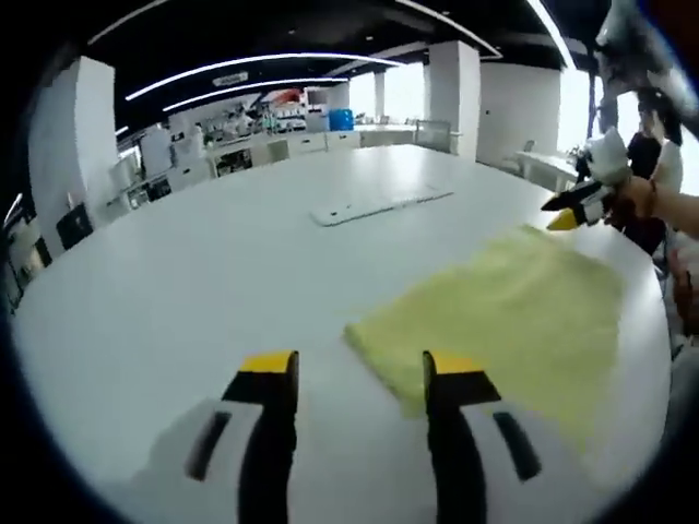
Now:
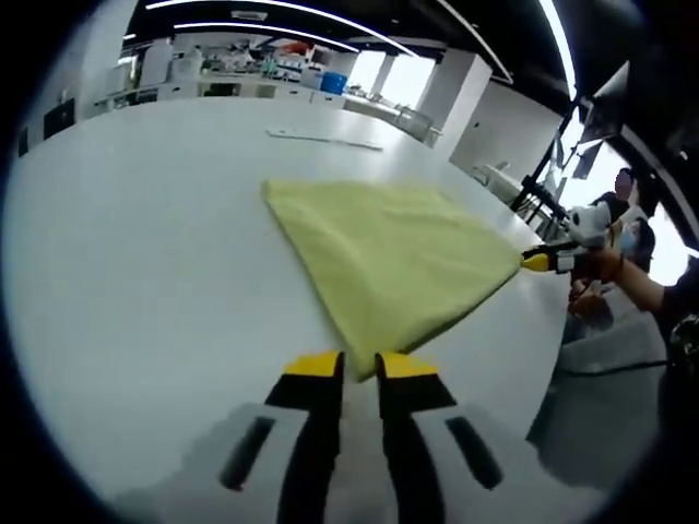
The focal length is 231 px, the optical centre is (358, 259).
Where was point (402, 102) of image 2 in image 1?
[409, 115]
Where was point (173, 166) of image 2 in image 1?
[208, 339]
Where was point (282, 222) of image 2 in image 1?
hidden
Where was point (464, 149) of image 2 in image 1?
[486, 142]
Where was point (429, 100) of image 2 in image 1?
[434, 104]
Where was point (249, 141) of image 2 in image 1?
[299, 247]
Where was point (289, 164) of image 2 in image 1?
[380, 281]
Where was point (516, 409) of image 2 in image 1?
out of view
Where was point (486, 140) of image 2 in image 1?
[502, 124]
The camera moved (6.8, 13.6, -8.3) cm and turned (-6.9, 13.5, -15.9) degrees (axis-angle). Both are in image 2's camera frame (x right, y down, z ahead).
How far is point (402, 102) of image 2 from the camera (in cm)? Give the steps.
Match in image 1: (409, 115)
Lens distortion: too large to triangulate
Estimated depth: about 427.1 cm
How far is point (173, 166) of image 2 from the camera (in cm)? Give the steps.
Match in image 1: (208, 339)
Lens distortion: too large to triangulate
Estimated depth: about 21.9 cm
